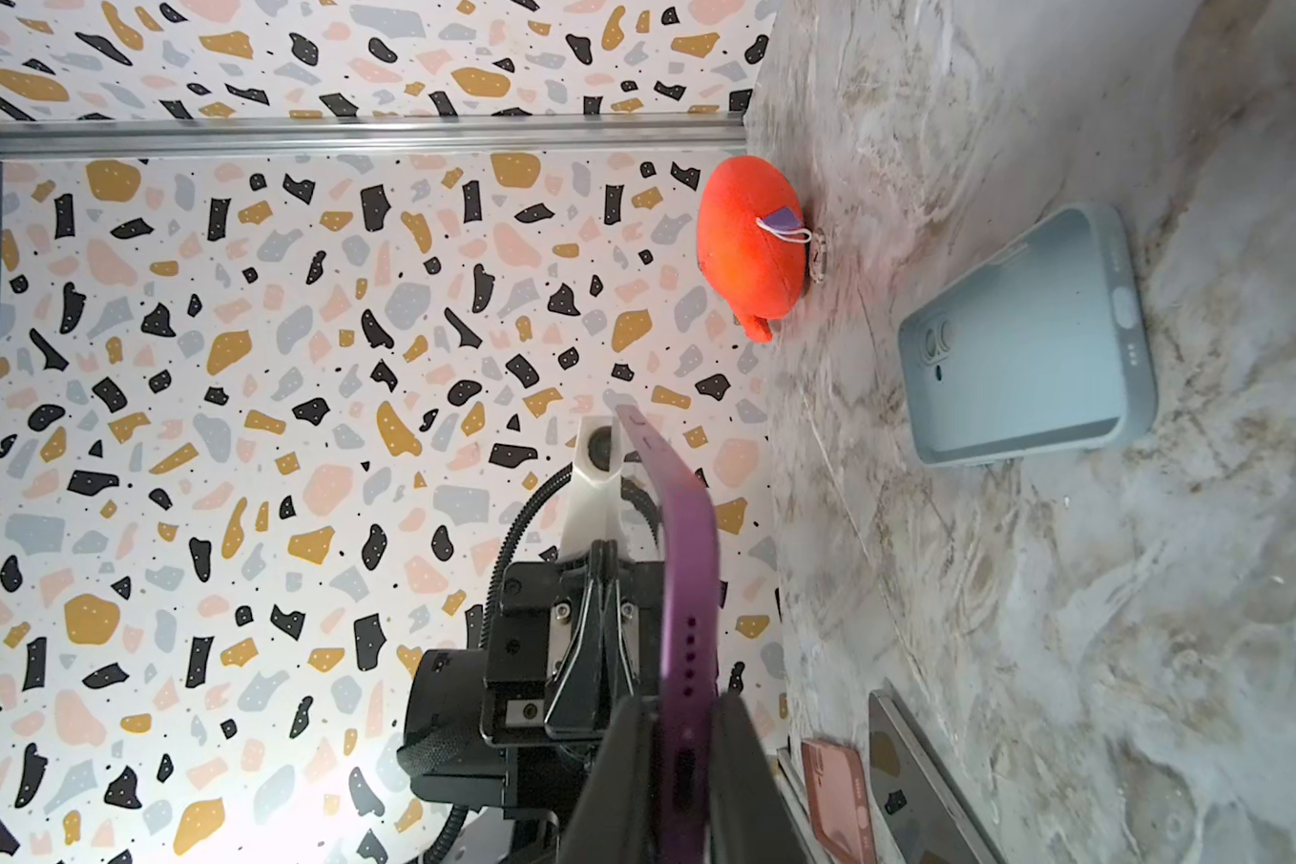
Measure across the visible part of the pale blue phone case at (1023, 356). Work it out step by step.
Physical span ≈ 7.6 cm
Endpoints: (1004, 249), (1042, 453)
Apparent span = √((1042 − 1004)² + (453 − 249)²) = 208 px
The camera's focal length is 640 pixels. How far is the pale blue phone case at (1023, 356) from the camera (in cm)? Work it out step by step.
Distance from the camera = focal length × physical span ÷ apparent span = 640 × 7.6 ÷ 208 = 23.4 cm
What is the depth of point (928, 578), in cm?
34.6
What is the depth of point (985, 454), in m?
0.284
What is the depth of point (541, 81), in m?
0.772
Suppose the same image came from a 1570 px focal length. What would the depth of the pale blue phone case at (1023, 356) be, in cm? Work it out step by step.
Distance from the camera = focal length × physical span ÷ apparent span = 1570 × 7.6 ÷ 208 = 57.4 cm
